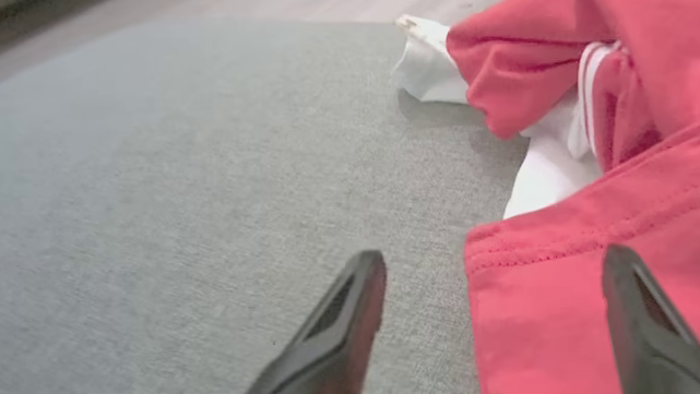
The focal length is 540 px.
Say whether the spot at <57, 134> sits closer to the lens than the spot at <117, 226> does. nope
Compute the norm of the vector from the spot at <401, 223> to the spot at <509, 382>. roughly 96 mm
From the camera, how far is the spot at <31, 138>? roughly 380 mm
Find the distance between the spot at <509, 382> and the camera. roughly 126 mm
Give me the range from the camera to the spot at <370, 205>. roughly 226 mm
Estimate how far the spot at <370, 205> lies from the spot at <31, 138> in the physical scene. roughly 253 mm
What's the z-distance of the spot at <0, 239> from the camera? roughly 291 mm
